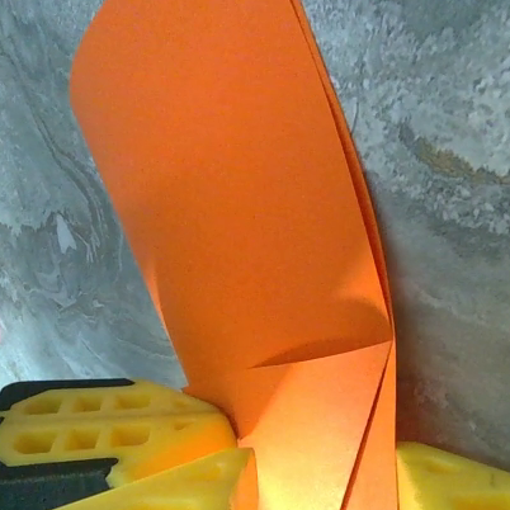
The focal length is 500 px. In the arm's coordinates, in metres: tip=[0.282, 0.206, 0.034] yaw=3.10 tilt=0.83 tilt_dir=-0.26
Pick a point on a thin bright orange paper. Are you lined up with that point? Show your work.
Thin bright orange paper: at (207, 108)
Spot straight below the gripper: (385, 429)
Gap right in the picture ≈ -0.054 m
Gap up in the picture ≈ 0.068 m
Picture right, in the arm's axes = (cos(yaw), sin(yaw)) = (cos(3.10), sin(3.10)) = (-0.999, 0.042)
Picture up, in the arm's axes = (-sin(yaw), cos(yaw)) = (-0.042, -0.999)
Move = gap right × picture right + gap up × picture up = -0.054 × (-0.999, 0.042) + 0.068 × (-0.042, -0.999) = (0.051, -0.070) m
Goal = tip + move = (0.282, 0.206) + (0.051, -0.070) = (0.333, 0.136) m
Length of the move = √(0.051² + (-0.070)²) = 0.087 m
Lined up (within 0.02 m)? 0.087 ≥ 0.02, so no
